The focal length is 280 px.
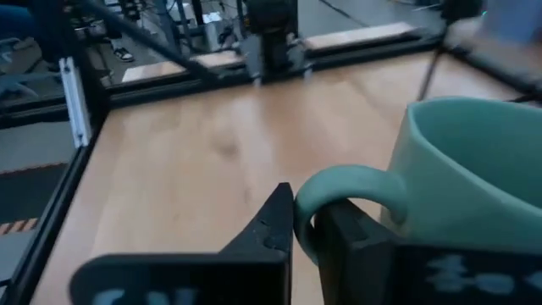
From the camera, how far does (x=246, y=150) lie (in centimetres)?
40.6

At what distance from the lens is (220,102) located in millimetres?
518

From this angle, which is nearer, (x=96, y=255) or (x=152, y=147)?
(x=96, y=255)

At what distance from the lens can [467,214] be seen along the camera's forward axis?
7.3 cm

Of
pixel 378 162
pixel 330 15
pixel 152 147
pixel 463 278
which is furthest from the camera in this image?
pixel 330 15

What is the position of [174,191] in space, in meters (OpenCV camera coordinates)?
(-0.125, 0.050, 0.357)

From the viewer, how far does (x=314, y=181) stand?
9.1cm

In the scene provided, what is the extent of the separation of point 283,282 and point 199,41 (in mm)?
2625

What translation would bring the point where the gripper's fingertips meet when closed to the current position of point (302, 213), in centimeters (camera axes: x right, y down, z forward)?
(0.0, 0.1, -2.0)

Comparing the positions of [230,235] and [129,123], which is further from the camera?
[129,123]

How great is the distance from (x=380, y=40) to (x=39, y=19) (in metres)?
0.635

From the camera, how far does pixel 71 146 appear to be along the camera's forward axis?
465 millimetres

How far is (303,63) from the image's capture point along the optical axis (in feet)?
1.841

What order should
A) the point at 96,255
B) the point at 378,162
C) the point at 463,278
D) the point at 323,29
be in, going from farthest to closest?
the point at 323,29, the point at 378,162, the point at 96,255, the point at 463,278

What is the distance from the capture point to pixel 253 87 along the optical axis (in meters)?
0.546

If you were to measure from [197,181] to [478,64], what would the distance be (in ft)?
1.854

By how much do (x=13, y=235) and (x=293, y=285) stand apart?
1.076 feet

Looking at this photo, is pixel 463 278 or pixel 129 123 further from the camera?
pixel 129 123

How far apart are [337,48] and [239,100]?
0.265m

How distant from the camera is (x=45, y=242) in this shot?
31.2 centimetres

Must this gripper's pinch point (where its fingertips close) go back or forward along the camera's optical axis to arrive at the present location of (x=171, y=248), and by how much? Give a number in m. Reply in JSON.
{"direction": "forward", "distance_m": 0.185}

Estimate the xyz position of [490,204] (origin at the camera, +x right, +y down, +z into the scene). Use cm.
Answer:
(5.5, 1.3, 6.8)

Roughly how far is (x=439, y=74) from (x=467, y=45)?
0.482 ft

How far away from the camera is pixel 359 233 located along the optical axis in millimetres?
67

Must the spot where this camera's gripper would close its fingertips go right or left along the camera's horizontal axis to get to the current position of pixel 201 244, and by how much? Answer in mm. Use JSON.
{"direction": "left", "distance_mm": 85}

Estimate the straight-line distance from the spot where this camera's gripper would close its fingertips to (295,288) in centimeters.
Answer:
17.8

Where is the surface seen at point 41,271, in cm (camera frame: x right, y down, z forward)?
(-24.4, 12.7, 29.2)
